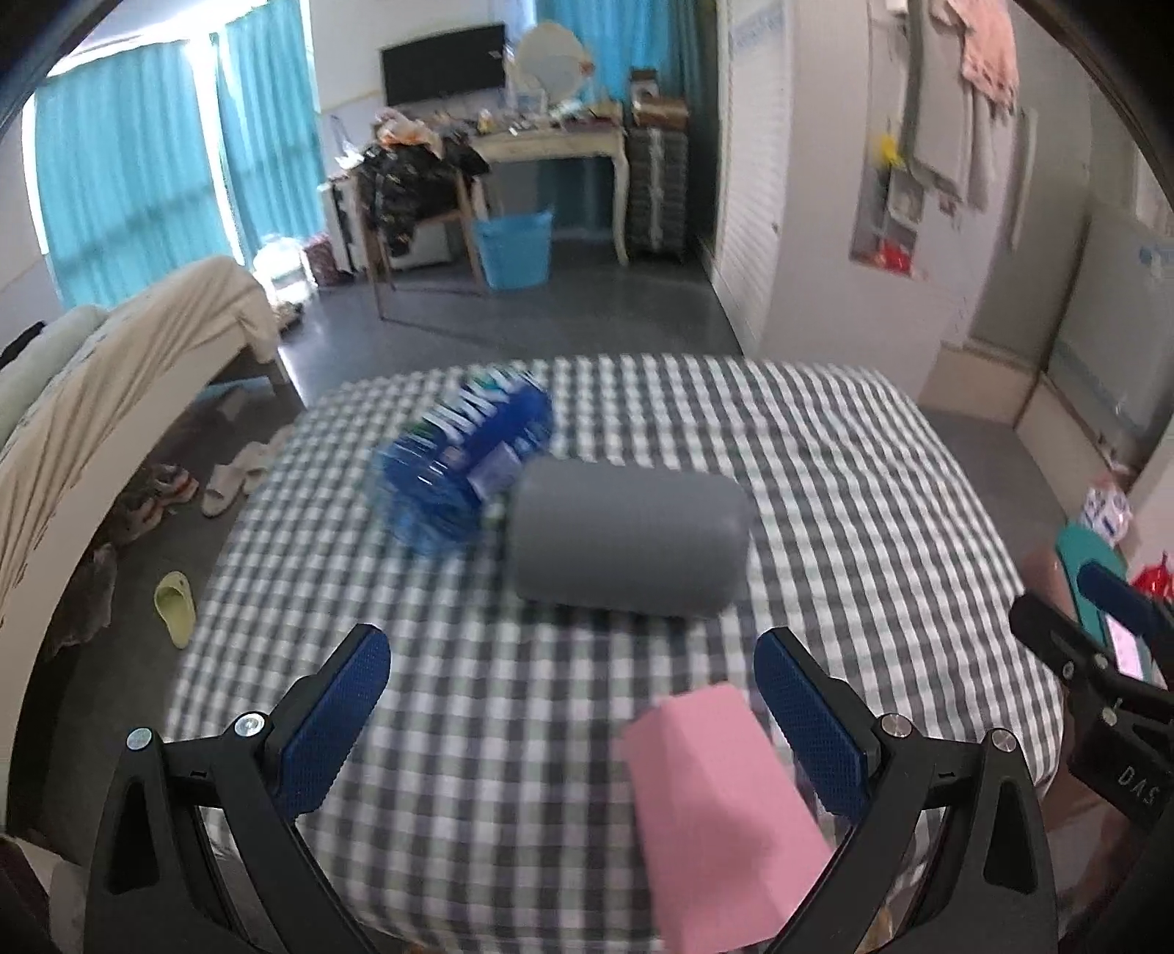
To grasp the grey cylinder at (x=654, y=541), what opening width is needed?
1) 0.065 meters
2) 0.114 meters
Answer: 1
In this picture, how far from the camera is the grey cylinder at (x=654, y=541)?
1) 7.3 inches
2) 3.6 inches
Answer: 1
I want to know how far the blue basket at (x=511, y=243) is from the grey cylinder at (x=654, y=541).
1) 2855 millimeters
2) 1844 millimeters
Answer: 2
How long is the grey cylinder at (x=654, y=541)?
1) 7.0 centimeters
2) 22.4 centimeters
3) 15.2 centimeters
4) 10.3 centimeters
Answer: 4
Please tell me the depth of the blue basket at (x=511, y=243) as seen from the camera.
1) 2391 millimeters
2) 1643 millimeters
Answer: 2
